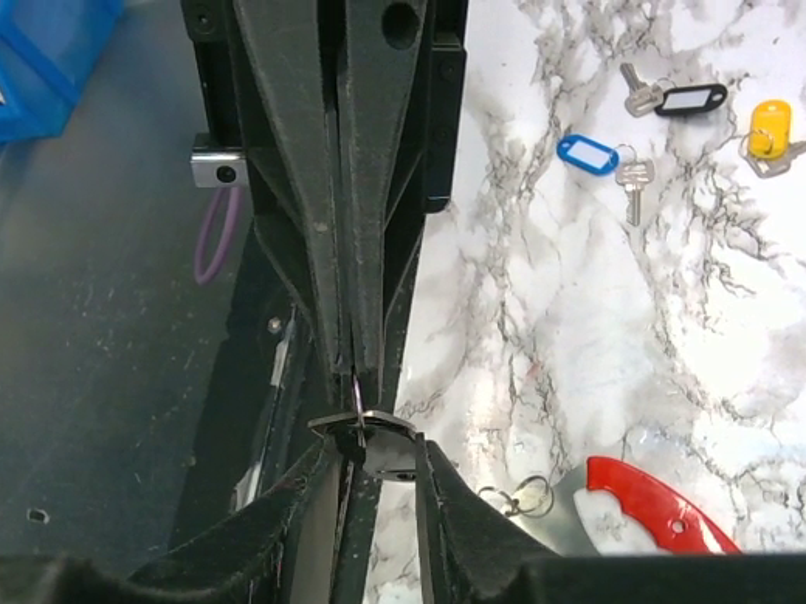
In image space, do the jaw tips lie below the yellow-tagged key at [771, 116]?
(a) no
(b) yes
b
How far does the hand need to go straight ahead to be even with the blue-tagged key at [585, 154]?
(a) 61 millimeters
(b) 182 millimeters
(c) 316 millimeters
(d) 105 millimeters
c
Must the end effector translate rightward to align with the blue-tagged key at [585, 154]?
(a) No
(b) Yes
b
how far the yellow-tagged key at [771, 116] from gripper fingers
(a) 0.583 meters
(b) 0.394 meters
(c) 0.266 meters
b
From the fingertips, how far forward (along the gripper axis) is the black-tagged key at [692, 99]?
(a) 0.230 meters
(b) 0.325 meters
b
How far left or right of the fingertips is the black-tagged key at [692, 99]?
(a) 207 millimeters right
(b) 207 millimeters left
a
